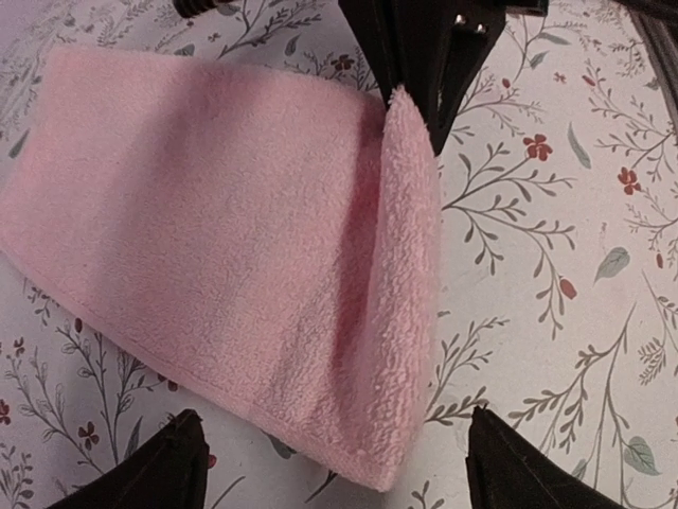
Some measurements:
The estimated depth of the surface at <152, 378> from the camera is 14 cm.
Going straight from the pink towel seen at <212, 202> to the surface at <444, 38> covers 12 cm.
The camera is separated from the pink towel seen at <212, 202> by 16 cm.
When the surface at <127, 293> and the surface at <471, 469> are compared by distance to the camera, the closer is the surface at <471, 469>.
In the real scene, the surface at <471, 469> and the surface at <53, 318> are separated by 21 cm, point to point.
Of the pair the surface at <168, 102> and the surface at <444, 38>, the one farther out is the surface at <168, 102>.
